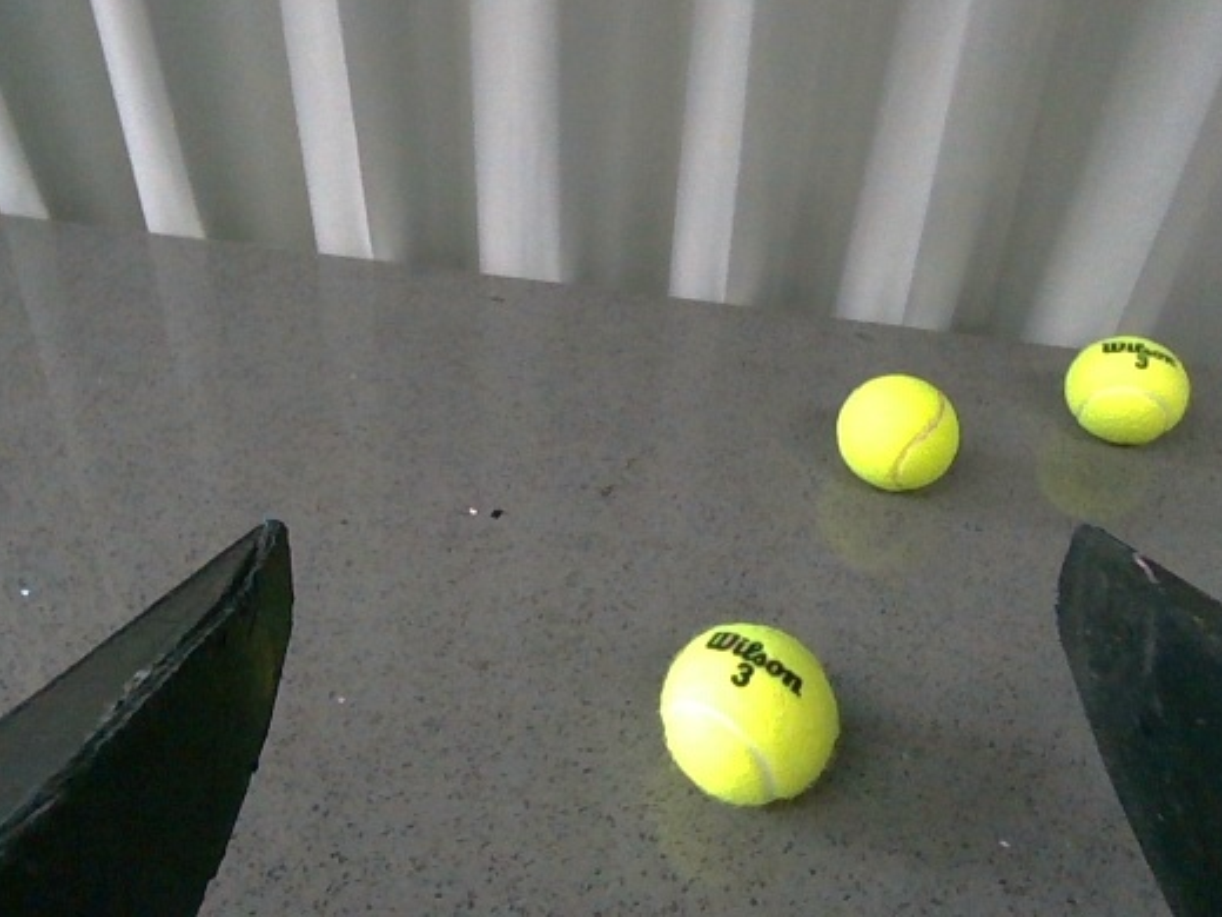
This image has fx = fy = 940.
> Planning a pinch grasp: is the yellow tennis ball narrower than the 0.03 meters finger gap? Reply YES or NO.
NO.
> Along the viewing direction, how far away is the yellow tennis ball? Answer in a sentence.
The yellow tennis ball appears at a camera distance of 0.343 meters.
